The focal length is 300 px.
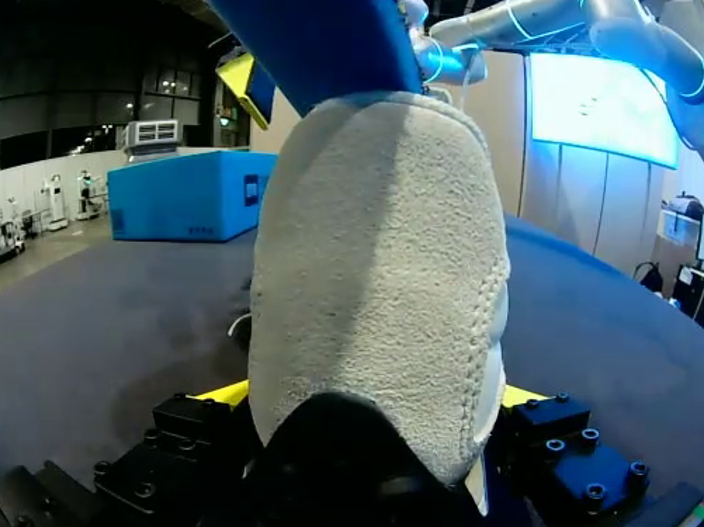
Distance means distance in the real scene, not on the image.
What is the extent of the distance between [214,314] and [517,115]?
7.500ft

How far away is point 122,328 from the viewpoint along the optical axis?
184mm

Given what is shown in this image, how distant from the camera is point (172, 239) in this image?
442 millimetres

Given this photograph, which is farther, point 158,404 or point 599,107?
point 599,107

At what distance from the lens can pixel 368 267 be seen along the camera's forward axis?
59 millimetres

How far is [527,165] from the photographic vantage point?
1803 mm

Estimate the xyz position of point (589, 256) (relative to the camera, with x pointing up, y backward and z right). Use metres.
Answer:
(0.016, -0.413, 0.428)

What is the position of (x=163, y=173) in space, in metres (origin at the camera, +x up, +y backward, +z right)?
(0.149, -0.404, -0.313)

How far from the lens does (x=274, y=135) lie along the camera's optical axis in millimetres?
2518

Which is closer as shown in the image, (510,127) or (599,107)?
(599,107)

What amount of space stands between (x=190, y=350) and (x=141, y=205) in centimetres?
41.0

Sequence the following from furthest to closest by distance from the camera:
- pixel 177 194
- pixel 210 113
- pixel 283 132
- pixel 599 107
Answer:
1. pixel 210 113
2. pixel 283 132
3. pixel 599 107
4. pixel 177 194

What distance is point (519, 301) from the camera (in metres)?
0.249

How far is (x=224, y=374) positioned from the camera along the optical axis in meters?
0.152

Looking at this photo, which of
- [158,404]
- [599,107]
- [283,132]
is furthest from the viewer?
[283,132]

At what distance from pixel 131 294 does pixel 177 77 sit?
6.735 metres

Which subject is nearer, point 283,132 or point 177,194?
point 177,194

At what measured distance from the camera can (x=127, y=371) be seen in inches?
5.46

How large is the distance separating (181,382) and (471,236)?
165mm

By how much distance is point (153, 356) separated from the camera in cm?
15.8

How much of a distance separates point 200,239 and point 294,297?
0.440 meters

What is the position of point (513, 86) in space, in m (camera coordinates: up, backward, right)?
(1.318, -1.659, 1.156)

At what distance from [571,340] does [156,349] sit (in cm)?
30.4
